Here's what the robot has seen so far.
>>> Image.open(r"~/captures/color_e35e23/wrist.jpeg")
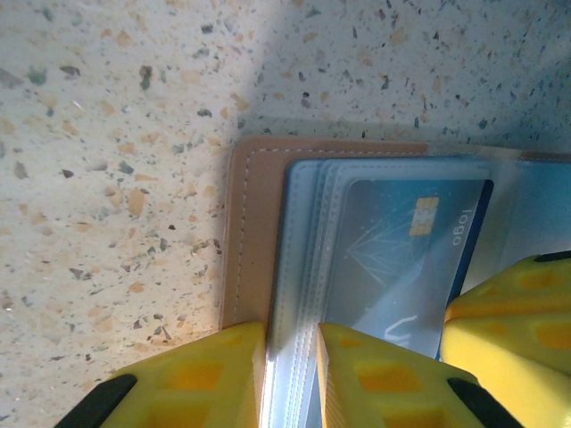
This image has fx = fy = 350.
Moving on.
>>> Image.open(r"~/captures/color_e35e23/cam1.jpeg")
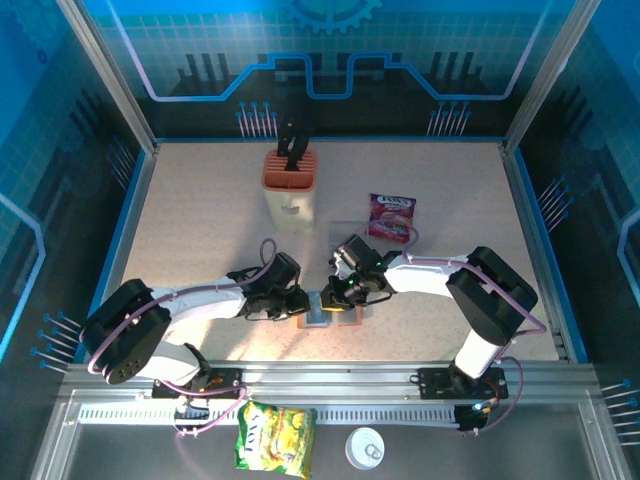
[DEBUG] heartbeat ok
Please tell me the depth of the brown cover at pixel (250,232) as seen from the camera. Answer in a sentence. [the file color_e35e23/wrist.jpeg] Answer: The camera sees the brown cover at pixel (250,232) at a depth of 8.2 cm.
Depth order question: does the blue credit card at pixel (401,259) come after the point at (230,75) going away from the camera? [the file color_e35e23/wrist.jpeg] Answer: Yes.
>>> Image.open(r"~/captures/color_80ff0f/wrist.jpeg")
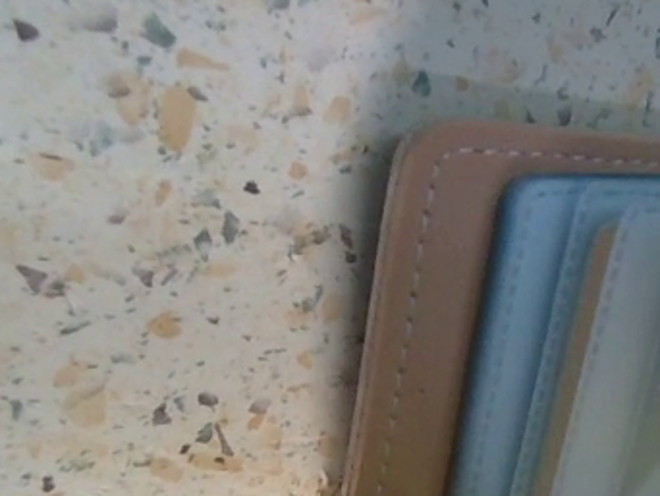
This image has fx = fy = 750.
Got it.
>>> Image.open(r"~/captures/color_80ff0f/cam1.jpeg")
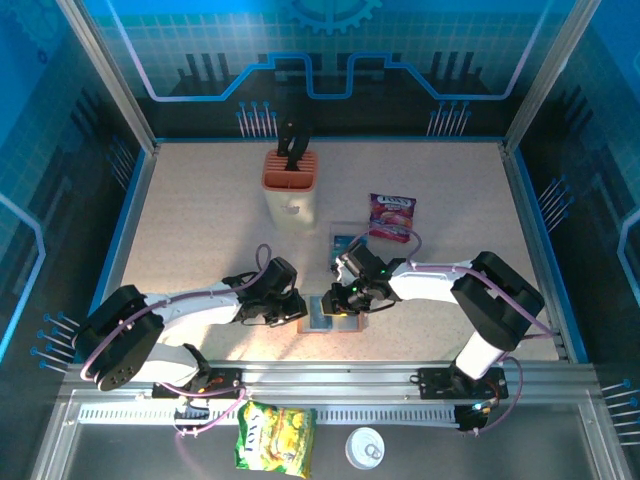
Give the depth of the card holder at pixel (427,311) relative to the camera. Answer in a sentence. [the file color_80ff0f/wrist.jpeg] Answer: Along the camera's viewing axis, the card holder at pixel (427,311) is 7.9 cm out.
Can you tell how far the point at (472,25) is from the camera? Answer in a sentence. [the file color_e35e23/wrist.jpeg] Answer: Relative to the camera, the point at (472,25) sits at a depth of 9.8 cm.
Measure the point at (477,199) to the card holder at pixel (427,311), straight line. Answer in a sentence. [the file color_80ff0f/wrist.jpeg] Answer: From the point at (477,199) to the card holder at pixel (427,311) it is 1.3 cm.
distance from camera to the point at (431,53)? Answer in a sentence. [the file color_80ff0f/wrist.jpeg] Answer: The depth of the point at (431,53) is 7.7 cm.
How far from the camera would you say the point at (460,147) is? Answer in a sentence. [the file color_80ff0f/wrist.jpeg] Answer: From where the picture was taken, the point at (460,147) is about 7.5 cm away.
